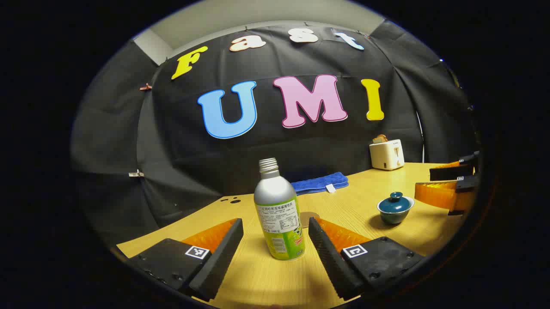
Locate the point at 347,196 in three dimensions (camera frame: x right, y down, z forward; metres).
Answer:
(0.214, 0.133, 0.345)

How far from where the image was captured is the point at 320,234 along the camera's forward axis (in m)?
0.095

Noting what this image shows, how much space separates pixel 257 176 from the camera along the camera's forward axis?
57.2 cm

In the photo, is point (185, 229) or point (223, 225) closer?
point (223, 225)

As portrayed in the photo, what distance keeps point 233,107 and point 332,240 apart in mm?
563

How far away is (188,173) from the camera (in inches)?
21.60

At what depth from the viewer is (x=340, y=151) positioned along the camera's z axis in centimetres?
55.1

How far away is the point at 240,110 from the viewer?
20.12 inches

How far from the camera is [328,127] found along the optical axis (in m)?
0.529

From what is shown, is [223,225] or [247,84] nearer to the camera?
[223,225]

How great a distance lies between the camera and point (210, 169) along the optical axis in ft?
1.832

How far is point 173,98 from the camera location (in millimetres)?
488

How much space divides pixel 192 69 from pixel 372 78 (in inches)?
38.82

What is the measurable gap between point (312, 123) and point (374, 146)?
1.080 ft

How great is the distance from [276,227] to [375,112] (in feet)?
2.342

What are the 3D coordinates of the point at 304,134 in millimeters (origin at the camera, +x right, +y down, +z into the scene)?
(120, -103, 533)

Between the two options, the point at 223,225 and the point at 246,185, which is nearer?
the point at 223,225
